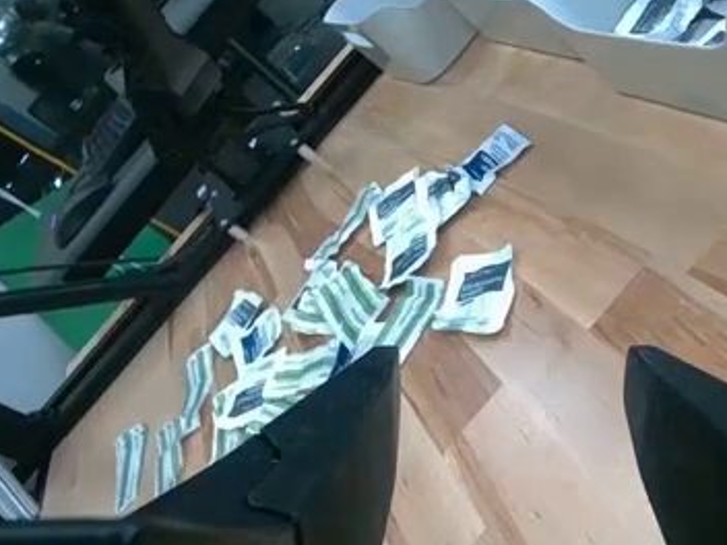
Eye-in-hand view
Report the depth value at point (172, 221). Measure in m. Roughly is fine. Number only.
1.05
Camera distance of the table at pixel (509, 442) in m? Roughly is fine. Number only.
0.28
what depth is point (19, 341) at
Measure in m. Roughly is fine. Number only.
3.55
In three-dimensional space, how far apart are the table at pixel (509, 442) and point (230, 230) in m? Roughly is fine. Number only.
0.48
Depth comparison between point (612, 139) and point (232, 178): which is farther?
point (232, 178)
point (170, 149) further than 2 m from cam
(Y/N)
N.
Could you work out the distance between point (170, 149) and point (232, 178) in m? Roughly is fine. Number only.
0.06
